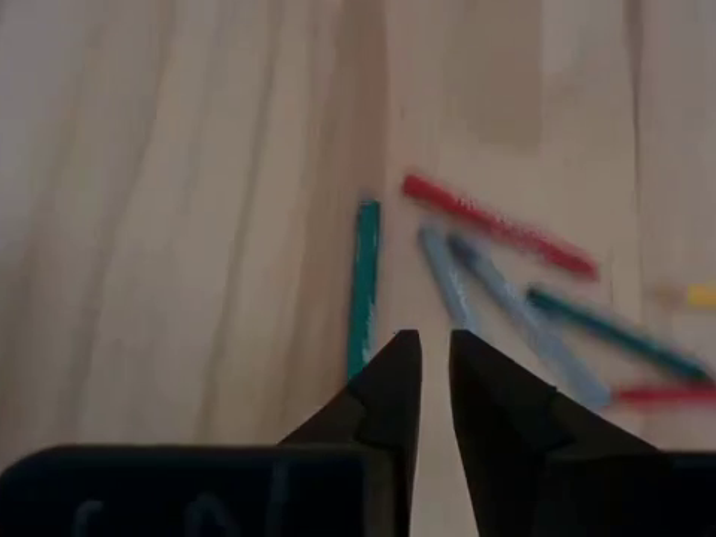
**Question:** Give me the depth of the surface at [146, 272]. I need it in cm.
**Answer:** Maybe 16.3 cm.

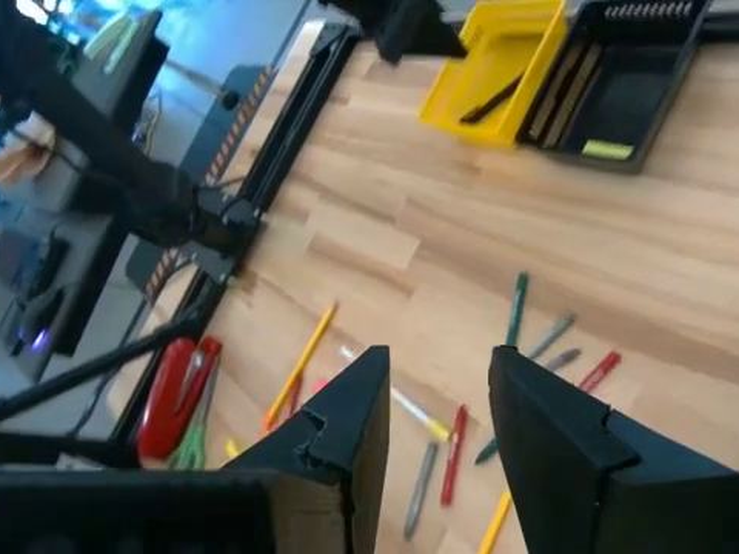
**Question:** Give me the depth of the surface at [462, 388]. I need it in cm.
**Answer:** Maybe 45.9 cm.

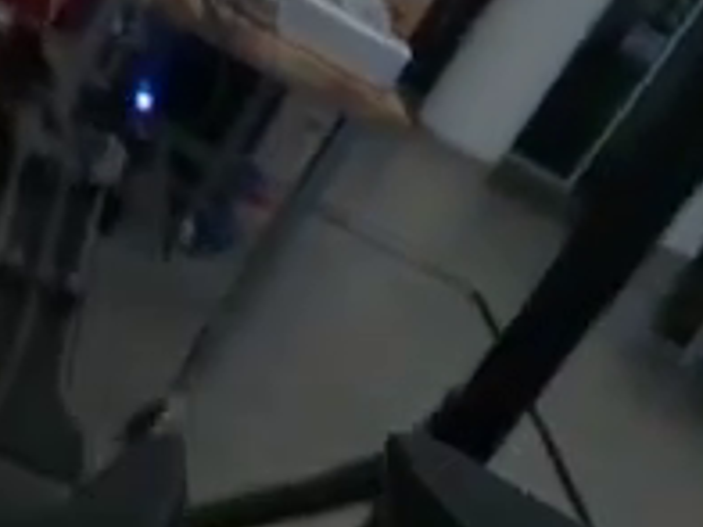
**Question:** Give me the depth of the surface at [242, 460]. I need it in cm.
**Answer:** Maybe 298.0 cm.

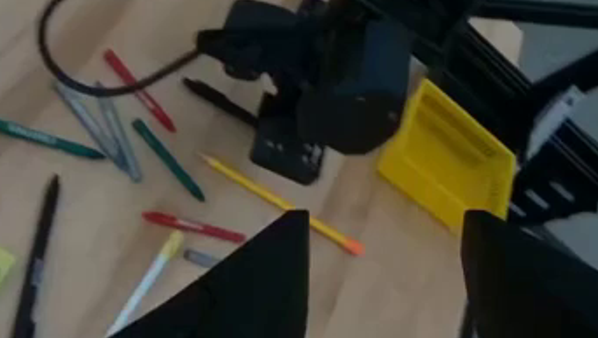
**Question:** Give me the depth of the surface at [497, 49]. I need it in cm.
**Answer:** Maybe 75.3 cm.

